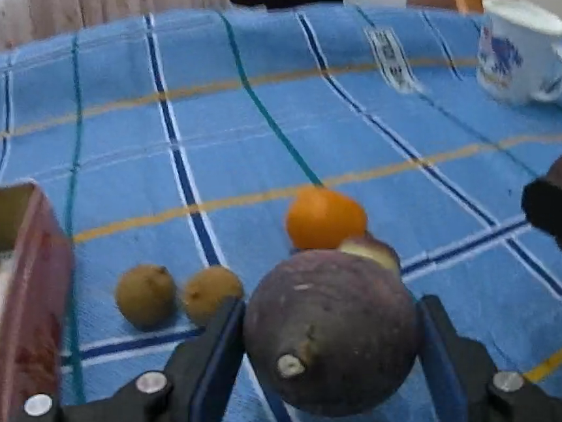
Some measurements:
(1) How much is the width of the large round purple fruit located at (x=332, y=332), in inches?
Solution: 1.9 inches.
(2) How far away does the blue checked cloth located at (x=237, y=149) sit from the point where this was shot, in inches?
Solution: 10.7 inches.
(3) I want to know how far the pink tin located at (x=35, y=293) is from the camera. In inches, please.
Solution: 5.1 inches.
